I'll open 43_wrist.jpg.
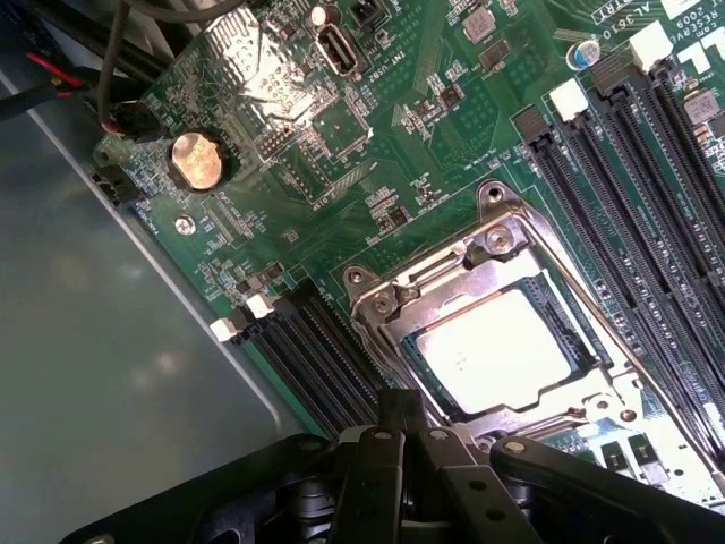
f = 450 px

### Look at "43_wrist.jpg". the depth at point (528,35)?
4.8 inches.

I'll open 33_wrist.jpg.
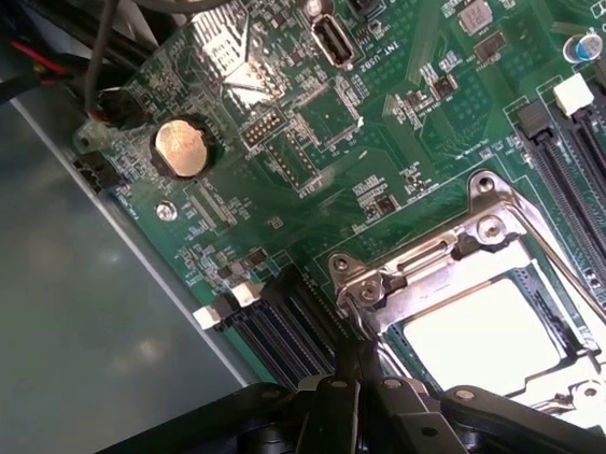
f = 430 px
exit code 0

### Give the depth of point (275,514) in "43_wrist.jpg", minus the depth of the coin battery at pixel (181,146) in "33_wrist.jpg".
-2.1 inches.

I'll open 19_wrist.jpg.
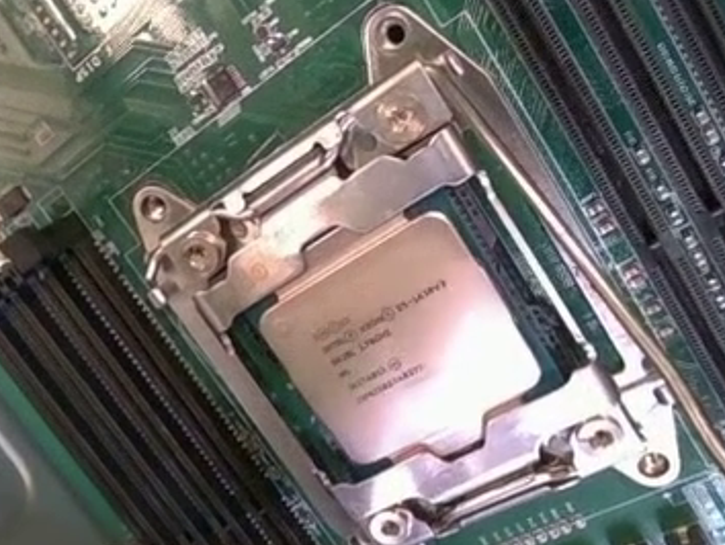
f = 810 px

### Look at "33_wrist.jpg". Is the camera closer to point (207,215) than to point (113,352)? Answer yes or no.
No.

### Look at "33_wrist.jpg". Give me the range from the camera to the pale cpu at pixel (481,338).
5.6 inches.

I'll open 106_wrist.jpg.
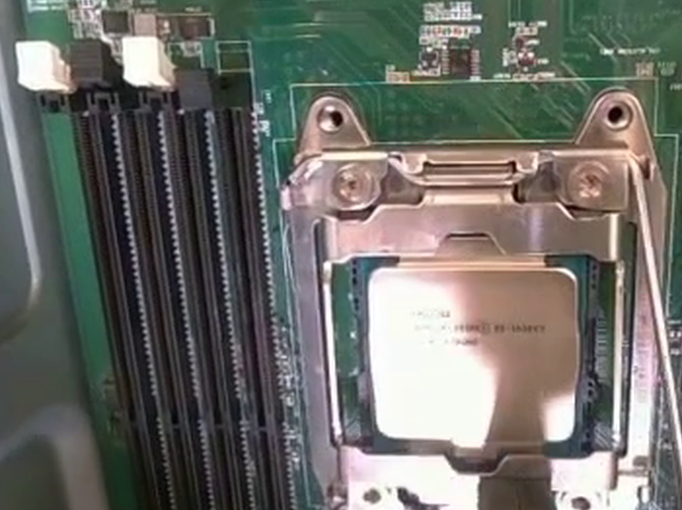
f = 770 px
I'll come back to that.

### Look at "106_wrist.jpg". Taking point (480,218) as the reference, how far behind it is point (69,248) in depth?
1.2 inches.

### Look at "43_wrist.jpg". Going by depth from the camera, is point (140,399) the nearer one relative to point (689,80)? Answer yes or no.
No.

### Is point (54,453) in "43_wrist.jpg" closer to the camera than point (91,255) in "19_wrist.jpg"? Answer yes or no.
Yes.

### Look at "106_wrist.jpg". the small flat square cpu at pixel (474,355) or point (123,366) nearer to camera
The small flat square cpu at pixel (474,355).

